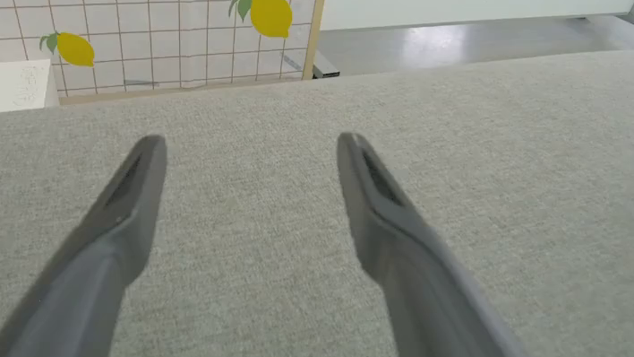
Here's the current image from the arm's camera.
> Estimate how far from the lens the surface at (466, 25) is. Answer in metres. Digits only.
1.255
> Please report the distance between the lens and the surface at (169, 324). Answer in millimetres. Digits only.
140
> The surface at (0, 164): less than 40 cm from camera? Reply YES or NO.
YES
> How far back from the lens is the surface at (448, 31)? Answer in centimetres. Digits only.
125.0
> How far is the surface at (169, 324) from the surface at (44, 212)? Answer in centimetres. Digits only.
7.4
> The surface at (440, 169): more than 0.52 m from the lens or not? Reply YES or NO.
NO
